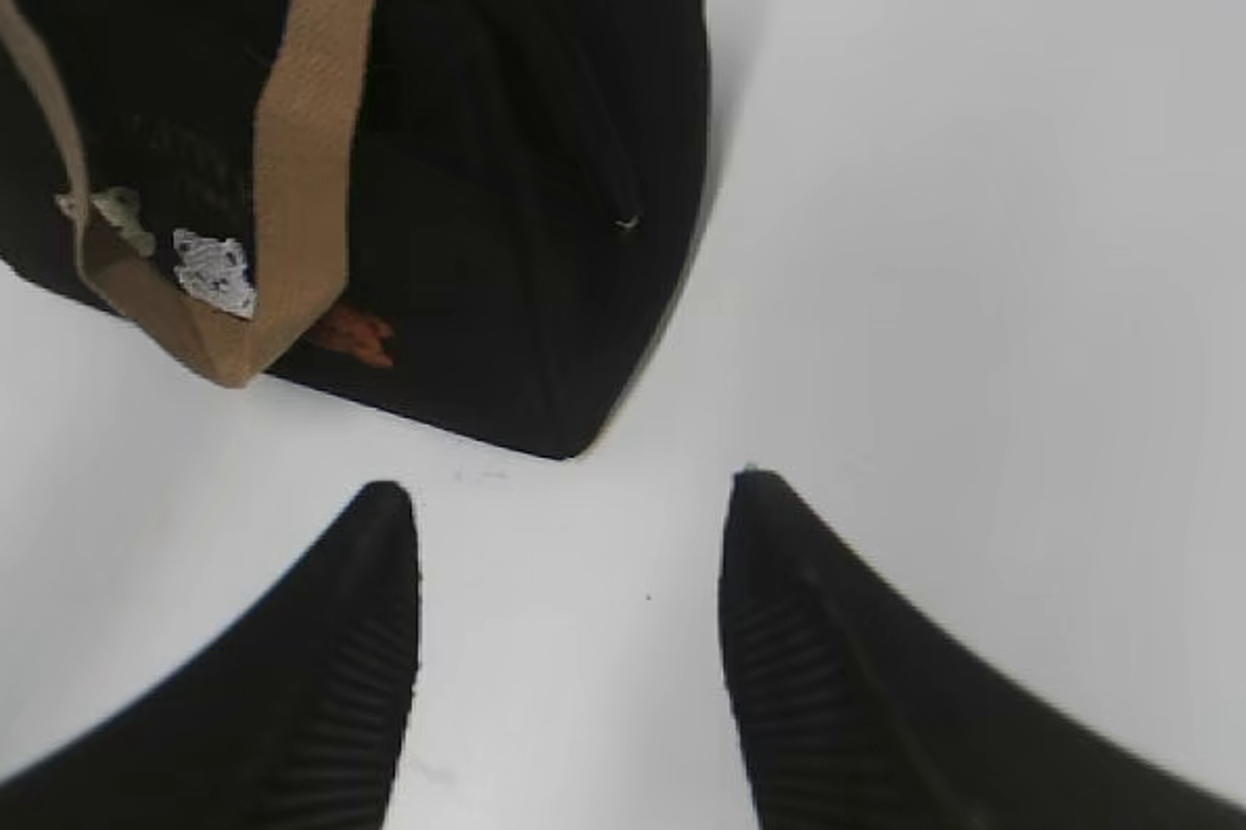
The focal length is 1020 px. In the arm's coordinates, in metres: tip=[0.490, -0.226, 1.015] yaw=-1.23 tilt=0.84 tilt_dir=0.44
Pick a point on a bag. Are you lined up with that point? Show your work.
Bag: at (538, 113)
Going straight down, the gripper lands at: (644, 707)
Error right in the picture ≈ -0.016 m
Error up in the picture ≈ 0.132 m
Picture right, in the arm's axes = (cos(yaw), sin(yaw)) = (cos(-1.23), sin(-1.23)) = (0.334, -0.942)
Picture up, in the arm's axes = (-sin(yaw), cos(yaw)) = (0.942, 0.334)
Move = error right · picture right + error up · picture up = -0.016 · (0.334, -0.942) + 0.132 · (0.942, 0.334) = (0.119, 0.059) m
New position = tip + move = (0.490, -0.226) + (0.119, 0.059) = (0.609, -0.167) m
Distance to move = √(0.119² + 0.059²) = 0.133 m
Lined up (within 0.02 m)? 0.133 ≥ 0.02, so no
